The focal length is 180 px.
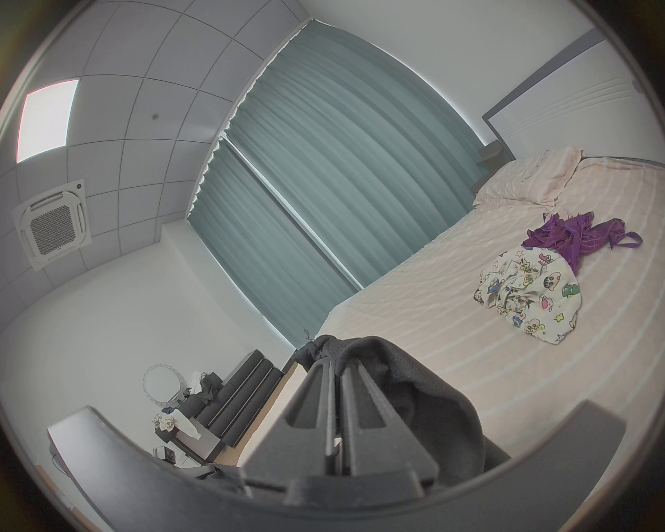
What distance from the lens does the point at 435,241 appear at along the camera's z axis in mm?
1171

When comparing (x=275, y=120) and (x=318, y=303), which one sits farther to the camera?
(x=318, y=303)

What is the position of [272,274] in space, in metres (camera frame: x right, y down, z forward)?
(-0.774, 0.100, 2.288)

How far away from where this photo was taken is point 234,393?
1.692 metres

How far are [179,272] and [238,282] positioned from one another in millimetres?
984

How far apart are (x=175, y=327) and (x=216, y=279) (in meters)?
0.910

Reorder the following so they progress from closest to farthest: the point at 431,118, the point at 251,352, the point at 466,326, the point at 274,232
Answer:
the point at 466,326 < the point at 431,118 < the point at 274,232 < the point at 251,352

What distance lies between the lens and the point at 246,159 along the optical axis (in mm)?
1797

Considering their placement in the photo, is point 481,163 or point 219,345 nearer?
point 481,163

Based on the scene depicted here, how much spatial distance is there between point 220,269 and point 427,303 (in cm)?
283.5

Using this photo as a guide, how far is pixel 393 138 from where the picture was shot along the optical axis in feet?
4.291

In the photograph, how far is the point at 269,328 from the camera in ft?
8.627

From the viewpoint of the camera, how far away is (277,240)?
6.771 feet

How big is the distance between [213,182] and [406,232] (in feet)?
8.300

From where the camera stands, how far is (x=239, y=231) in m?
2.215

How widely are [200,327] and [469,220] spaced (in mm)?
3155

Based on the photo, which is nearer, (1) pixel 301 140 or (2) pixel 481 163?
(2) pixel 481 163

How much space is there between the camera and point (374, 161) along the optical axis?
143.7 cm

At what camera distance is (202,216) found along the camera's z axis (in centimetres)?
236.7

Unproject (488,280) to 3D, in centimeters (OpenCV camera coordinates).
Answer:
(47.1, 4.1, 43.2)

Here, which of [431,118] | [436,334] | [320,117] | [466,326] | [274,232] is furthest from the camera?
[274,232]

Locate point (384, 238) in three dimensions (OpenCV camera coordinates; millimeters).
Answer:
(506, -270, 1665)

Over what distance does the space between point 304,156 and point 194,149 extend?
1504 mm
